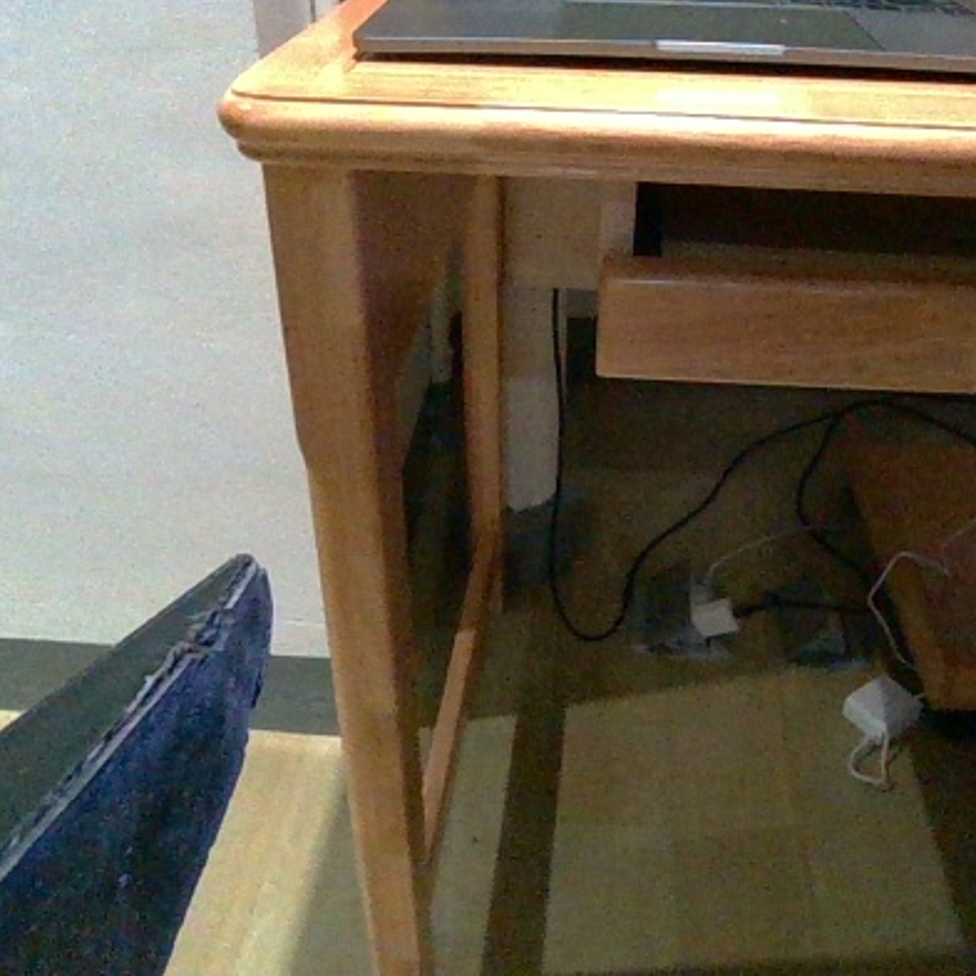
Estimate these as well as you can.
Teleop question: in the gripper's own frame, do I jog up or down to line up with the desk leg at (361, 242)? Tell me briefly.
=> Shift down.
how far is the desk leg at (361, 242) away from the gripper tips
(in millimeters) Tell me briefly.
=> 307 millimetres in a straight line.
